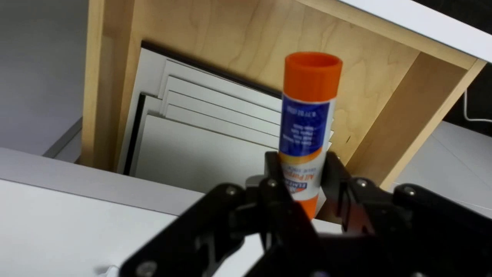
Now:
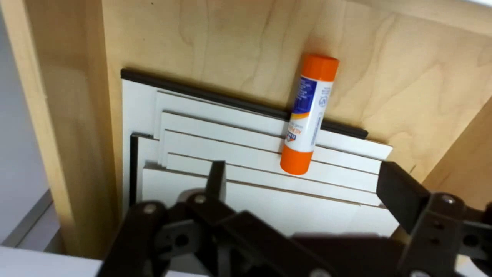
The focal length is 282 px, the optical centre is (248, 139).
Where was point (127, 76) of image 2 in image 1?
[145, 46]
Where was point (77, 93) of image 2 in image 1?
[114, 49]
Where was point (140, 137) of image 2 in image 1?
[147, 96]
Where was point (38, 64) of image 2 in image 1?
[104, 20]
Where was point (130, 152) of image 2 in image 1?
[137, 105]
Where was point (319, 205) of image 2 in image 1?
hidden
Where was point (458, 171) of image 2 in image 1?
[376, 139]
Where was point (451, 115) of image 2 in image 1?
[373, 98]
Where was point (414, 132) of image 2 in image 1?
[349, 110]
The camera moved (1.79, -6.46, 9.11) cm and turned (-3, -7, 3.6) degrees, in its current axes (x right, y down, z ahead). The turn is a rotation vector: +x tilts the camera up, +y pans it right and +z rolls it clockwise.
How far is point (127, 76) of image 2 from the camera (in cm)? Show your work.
Same point in image 1: (145, 46)
Lens distortion: small
With the camera's turn undone = (145, 46) rotated by (3, 7, -3.6) degrees = (175, 39)
Disparity in x = 175 - 127 = 48 px
Pixels from centre = 175 - 248 = -73 px
Depth = (focal length * move right - pixels from centre * move ahead) / disparity = (282 * 1.79 - (-73) * 9.11) / 48 = (504.78 - (-665.03)) / 48 = 1169.81 / 48 = 24.4 cm
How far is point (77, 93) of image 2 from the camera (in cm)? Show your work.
Same point in image 1: (114, 49)
Lens distortion: small
With the camera's turn undone = (114, 49) rotated by (3, 7, -3.6) degrees = (147, 45)
Disparity in x = 147 - 77 = 70 px
Pixels from centre = 147 - 248 = -101 px
Depth = (focal length * move right - pixels from centre * move ahead) / disparity = (282 * 1.79 - (-101) * 9.11) / 70 = (504.78 - (-920.11)) / 70 = 1424.89 / 70 = 20.4 cm
